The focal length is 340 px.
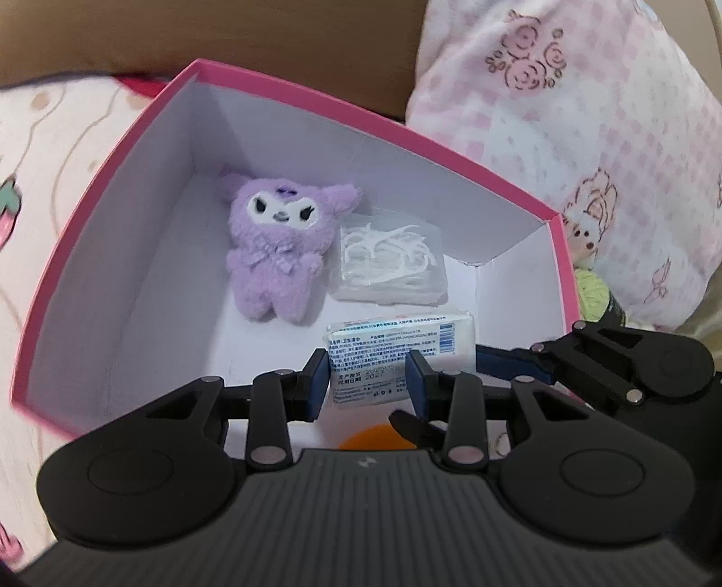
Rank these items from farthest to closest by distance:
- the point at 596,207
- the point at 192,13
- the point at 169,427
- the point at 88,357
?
the point at 596,207, the point at 192,13, the point at 88,357, the point at 169,427

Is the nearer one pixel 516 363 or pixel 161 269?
pixel 516 363

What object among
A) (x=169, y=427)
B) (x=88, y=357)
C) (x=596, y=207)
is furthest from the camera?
(x=596, y=207)

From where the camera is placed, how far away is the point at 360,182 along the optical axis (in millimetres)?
239

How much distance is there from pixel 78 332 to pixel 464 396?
0.165 m

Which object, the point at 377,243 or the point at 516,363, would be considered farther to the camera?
the point at 377,243

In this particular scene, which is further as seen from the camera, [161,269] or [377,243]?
[377,243]

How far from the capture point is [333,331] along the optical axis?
0.501 feet

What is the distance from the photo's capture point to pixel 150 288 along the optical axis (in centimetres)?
19.6

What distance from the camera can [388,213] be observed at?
0.869ft

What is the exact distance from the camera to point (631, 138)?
0.249m

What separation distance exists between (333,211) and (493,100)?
0.167m

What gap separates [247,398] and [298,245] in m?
0.138

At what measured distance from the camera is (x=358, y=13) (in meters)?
0.228

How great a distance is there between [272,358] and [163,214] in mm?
128

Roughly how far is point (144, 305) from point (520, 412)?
0.723ft

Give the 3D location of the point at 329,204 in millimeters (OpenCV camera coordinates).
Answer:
(-25, -54, 235)

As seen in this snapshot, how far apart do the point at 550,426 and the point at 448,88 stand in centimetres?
26.3

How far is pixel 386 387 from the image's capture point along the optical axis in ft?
0.510

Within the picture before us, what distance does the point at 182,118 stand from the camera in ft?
0.565

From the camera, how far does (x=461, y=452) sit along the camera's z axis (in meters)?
0.061

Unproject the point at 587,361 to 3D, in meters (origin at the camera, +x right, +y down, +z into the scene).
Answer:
(0.102, 0.037, 0.127)

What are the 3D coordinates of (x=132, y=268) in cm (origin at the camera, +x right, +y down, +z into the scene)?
(-14.3, -0.7, 17.3)
